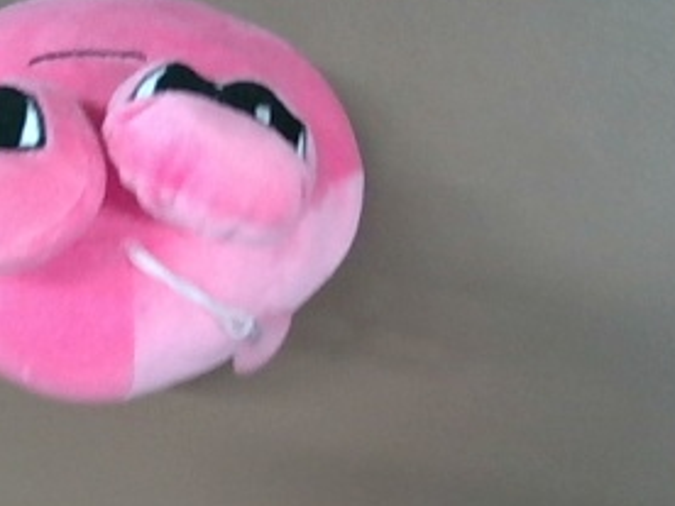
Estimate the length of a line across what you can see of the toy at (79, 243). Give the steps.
True size ≈ 14.2 cm
Edge pixels: (11, 380), (200, 4)
Size in the image = √((200 − 11)² + (380 − 4)²) = 421 px
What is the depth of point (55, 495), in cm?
46.9
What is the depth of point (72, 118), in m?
0.235
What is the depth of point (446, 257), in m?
0.431
